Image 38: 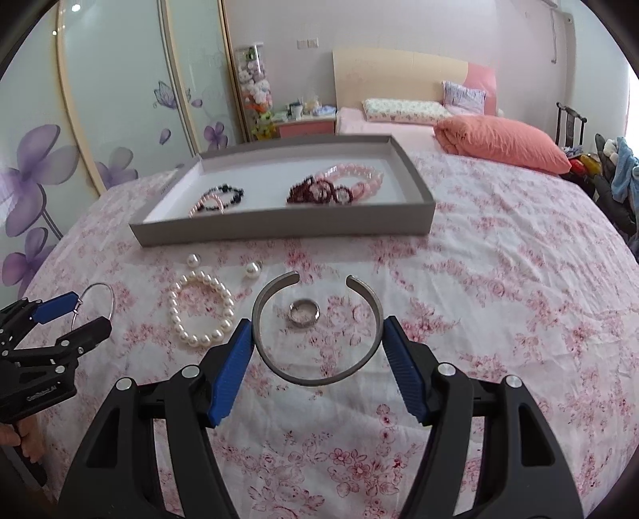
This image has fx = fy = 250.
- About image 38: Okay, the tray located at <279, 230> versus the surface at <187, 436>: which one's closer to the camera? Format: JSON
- {"answer": "surface at <187, 436>"}
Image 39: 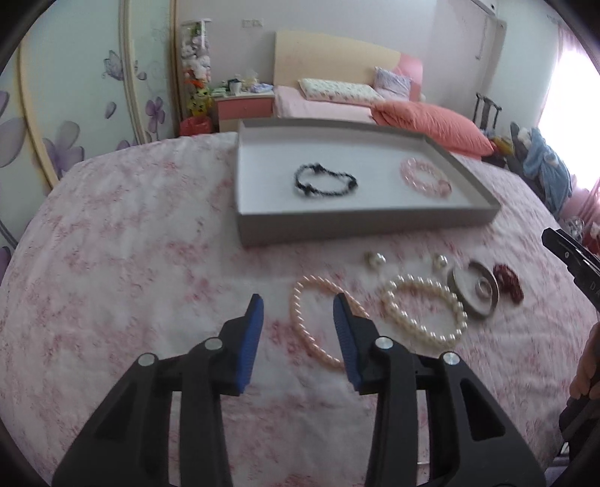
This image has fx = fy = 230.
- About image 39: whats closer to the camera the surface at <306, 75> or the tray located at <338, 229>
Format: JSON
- {"answer": "tray located at <338, 229>"}
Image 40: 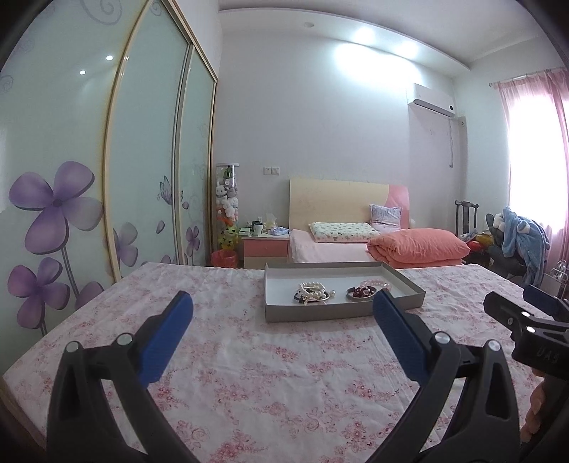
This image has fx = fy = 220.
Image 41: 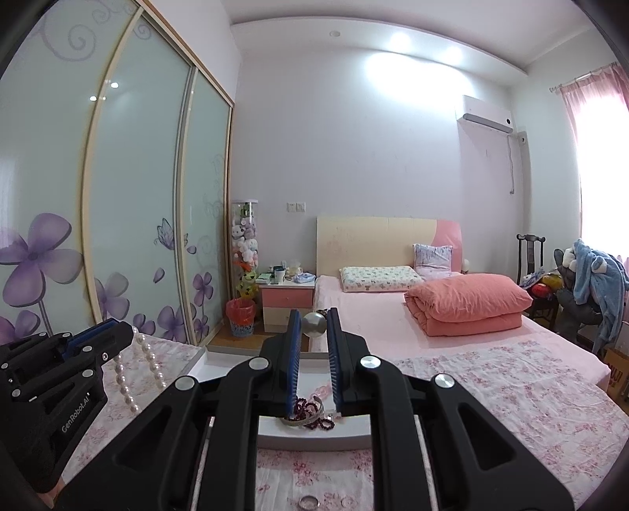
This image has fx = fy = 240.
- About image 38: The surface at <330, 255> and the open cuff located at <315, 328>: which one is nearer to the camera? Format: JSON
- {"answer": "open cuff located at <315, 328>"}
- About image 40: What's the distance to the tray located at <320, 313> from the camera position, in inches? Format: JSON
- {"answer_in": 13.8}
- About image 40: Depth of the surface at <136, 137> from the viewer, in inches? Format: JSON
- {"answer_in": 35.9}
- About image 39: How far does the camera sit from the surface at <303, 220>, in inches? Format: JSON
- {"answer_in": 6.6}
